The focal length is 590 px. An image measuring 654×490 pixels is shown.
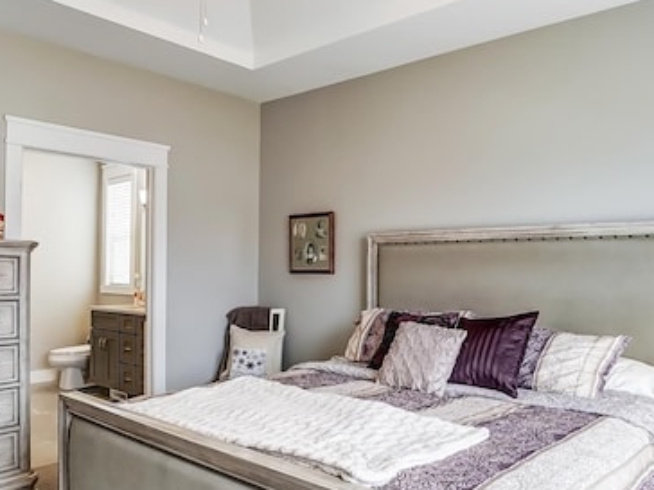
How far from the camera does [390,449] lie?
1768 mm

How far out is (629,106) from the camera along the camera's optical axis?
3.14 m

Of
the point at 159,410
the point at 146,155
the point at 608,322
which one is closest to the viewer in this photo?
the point at 159,410

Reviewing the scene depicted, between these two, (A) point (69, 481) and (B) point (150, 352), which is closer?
(A) point (69, 481)

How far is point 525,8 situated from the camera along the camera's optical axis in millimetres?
3189

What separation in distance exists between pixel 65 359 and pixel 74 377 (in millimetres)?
266

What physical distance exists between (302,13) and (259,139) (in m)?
1.55

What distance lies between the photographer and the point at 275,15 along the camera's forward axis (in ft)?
12.7

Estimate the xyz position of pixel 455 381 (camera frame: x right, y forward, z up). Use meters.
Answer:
(0.64, 2.89, -0.68)

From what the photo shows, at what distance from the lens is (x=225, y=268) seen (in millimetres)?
4846

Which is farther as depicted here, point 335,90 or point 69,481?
point 335,90

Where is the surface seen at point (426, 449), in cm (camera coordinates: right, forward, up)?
(31, 177, -63)

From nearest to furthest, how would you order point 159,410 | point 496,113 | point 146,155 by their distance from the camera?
1. point 159,410
2. point 496,113
3. point 146,155

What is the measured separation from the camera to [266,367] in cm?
438

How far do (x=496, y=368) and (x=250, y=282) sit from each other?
8.86 feet

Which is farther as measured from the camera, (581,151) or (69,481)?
(581,151)

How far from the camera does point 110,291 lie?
21.8 ft

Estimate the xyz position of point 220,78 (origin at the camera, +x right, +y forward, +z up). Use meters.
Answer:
(-0.78, 4.50, 1.23)

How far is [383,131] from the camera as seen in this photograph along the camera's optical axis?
168 inches

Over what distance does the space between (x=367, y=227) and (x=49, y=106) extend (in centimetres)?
222

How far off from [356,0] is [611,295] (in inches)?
86.3

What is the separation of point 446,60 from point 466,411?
8.00 ft

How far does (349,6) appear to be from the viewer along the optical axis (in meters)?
3.55
